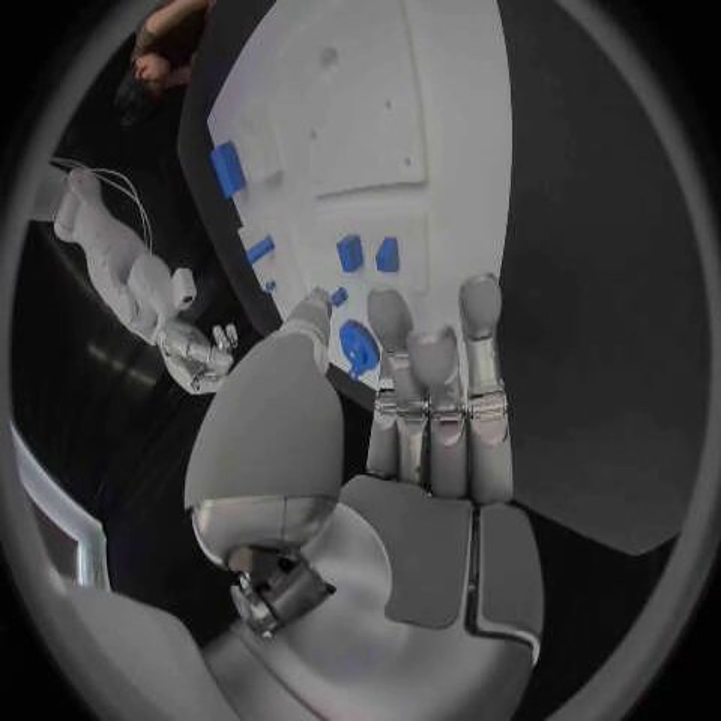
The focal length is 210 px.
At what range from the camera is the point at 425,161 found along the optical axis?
100mm

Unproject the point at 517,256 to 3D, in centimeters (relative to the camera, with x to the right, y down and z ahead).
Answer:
(9.8, -5.3, 10.0)

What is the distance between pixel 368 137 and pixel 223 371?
286mm

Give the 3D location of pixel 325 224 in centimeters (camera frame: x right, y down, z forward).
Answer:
(-3.7, -10.5, 17.8)

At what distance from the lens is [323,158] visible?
133 millimetres

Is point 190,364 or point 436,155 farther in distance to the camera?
point 190,364

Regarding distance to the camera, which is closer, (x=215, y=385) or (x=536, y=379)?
(x=536, y=379)

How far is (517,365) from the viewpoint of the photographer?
5.63 inches

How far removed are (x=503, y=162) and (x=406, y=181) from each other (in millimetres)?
61

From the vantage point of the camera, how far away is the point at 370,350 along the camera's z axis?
0.791 ft

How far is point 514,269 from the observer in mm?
106

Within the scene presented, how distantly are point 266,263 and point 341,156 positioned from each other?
21.1 centimetres

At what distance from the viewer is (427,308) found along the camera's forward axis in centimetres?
16.9

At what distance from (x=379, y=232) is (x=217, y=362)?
252 millimetres

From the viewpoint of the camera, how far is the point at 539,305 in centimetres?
10.5

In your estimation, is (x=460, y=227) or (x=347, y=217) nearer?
(x=460, y=227)

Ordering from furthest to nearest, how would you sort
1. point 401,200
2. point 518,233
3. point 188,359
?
point 188,359, point 401,200, point 518,233

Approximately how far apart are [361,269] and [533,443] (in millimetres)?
237

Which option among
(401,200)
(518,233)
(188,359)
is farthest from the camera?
(188,359)

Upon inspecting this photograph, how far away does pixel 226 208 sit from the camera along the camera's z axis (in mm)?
306

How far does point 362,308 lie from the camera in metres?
0.22

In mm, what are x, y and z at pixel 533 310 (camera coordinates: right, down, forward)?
(118, -28, 110)

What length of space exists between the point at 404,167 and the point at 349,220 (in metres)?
0.06
